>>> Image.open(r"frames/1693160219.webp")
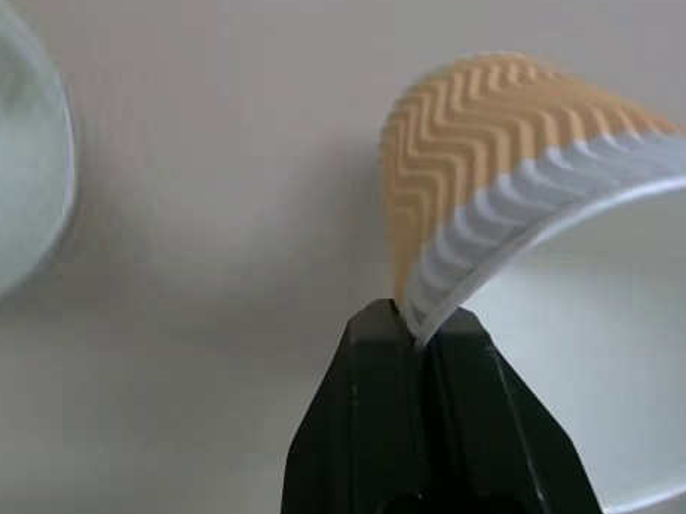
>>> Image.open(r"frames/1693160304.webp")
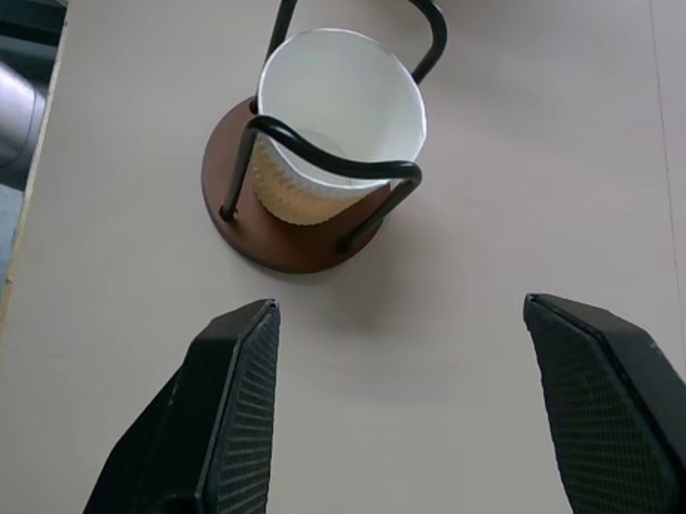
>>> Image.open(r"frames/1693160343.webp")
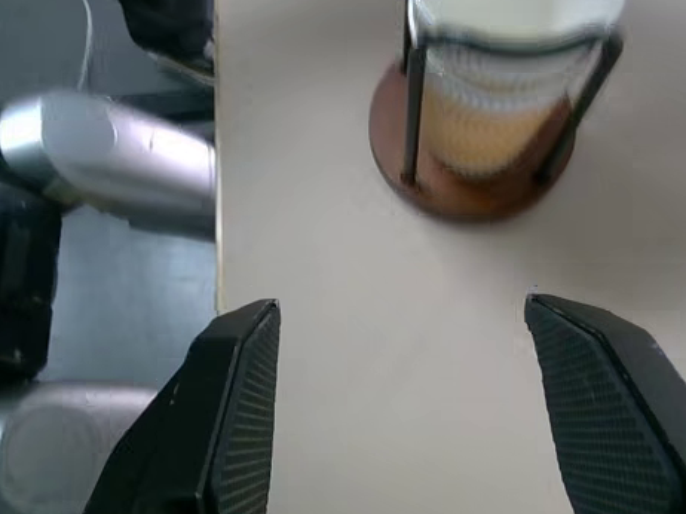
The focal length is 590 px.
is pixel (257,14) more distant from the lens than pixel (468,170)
Yes

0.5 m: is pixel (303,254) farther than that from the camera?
No

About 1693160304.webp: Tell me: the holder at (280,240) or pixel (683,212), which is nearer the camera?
The holder at (280,240).

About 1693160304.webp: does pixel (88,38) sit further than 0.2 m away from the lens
Yes

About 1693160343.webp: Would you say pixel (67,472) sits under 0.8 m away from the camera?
Yes

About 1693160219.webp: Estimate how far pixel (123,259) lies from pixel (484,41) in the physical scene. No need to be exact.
It comes to 0.16 m.

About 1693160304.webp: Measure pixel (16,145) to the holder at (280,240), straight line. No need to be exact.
About 0.27 m apart.

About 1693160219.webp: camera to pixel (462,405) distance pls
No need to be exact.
It's 0.07 m away.

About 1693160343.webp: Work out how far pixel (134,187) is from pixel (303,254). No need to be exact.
About 0.23 m, straight-line.

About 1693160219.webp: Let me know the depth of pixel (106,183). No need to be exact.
Approximately 0.20 m.

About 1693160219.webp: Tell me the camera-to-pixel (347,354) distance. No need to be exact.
0.07 m or so.

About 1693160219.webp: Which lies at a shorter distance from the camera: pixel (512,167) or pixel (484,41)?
Pixel (512,167) is closer.

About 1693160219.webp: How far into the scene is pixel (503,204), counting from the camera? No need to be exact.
Close to 0.07 m.

